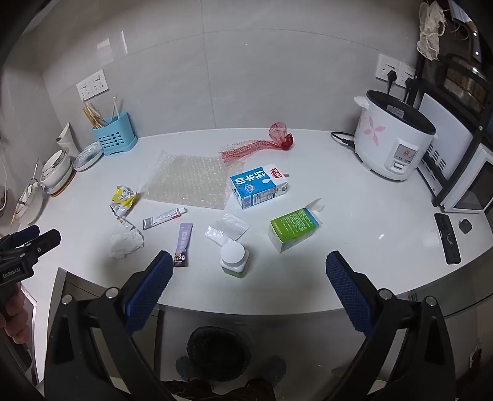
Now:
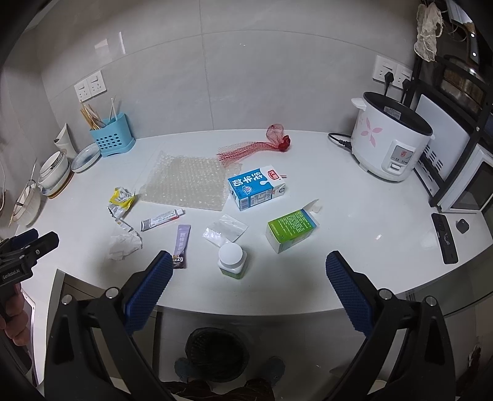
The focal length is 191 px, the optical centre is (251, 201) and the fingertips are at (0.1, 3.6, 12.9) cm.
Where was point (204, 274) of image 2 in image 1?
[206, 273]
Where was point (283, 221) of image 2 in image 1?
[286, 219]
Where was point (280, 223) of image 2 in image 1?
[283, 222]
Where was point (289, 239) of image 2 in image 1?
[291, 238]
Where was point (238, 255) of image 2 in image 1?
[240, 254]
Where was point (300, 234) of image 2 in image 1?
[303, 233]
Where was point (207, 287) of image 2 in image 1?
[209, 286]
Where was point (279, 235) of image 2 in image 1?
[281, 234]
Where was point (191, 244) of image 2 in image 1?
[193, 243]
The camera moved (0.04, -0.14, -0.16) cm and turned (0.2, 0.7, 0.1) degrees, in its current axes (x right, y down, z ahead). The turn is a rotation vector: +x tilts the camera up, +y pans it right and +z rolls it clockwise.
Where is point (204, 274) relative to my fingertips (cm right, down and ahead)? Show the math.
In image 1: (206, 273)
Lens distortion: small
Corrected for the turn = (206, 273) rotated by (-0.2, -0.7, -0.1) degrees = (204, 274)
Shift in x = 204 - 204 = 0 px, too small to triangulate
Depth: about 31.7 cm
Right of the camera: about -8.4 cm
Down from the camera: about 13.2 cm
From the fingertips = (right, down, depth) - fingertips = (-8.4, 13.2, 31.7) - (0.1, 3.6, 12.9) = (-8.5, 9.6, 18.8) cm
Is that point where the fingertips would close? no
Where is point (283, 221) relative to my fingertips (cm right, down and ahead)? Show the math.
In image 1: (286, 219)
Lens distortion: small
Corrected for the turn = (286, 219) rotated by (-0.2, -0.7, -0.1) degrees = (284, 220)
Shift in x = 284 - 283 = 1 px, too small to triangulate
Depth: about 33.1 cm
Right of the camera: about 5.7 cm
Down from the camera: about 3.5 cm
From the fingertips = (right, down, depth) - fingertips = (5.7, 3.5, 33.1) - (0.1, 3.6, 12.9) = (5.6, -0.1, 20.2) cm
Is that point where the fingertips would close? no
